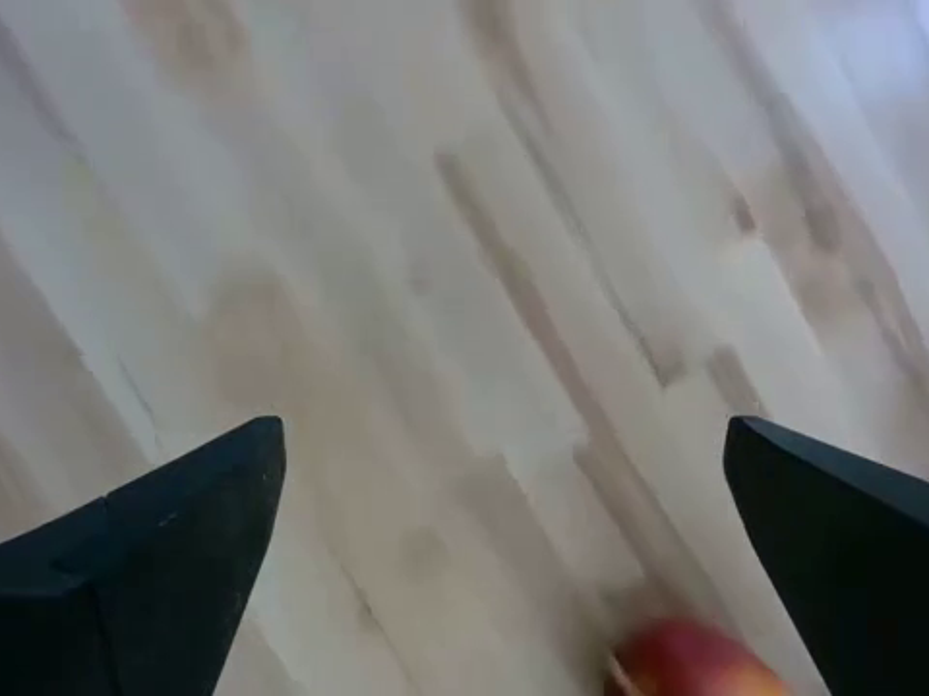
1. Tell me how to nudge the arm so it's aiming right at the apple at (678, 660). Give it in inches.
3.3 right, 6.5 down
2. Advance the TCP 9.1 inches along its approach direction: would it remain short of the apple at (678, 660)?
no
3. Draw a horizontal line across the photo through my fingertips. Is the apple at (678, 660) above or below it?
below
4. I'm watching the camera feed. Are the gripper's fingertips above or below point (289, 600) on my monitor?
above
